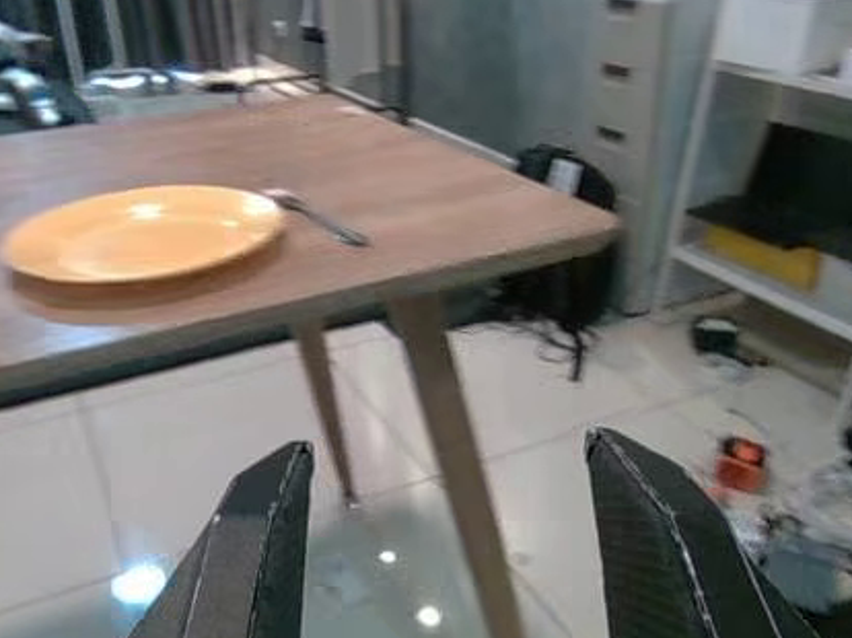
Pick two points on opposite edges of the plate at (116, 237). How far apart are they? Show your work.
Real size ≈ 20.5 cm
Edges: (0, 252), (282, 217)
Apparent size = √((282 - 0)² + (252 - 217)²) = 284 px
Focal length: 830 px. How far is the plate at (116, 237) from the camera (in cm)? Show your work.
Distance from the camera = focal length × real size / apparent size = 830 × 20.5 / 284 = 59.9 cm
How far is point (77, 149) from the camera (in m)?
0.937
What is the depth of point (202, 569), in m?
0.082
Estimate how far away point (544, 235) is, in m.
0.627
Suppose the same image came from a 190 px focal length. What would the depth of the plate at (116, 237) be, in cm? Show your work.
Distance from the camera = focal length × real size / apparent size = 190 × 20.5 / 284 = 13.7 cm
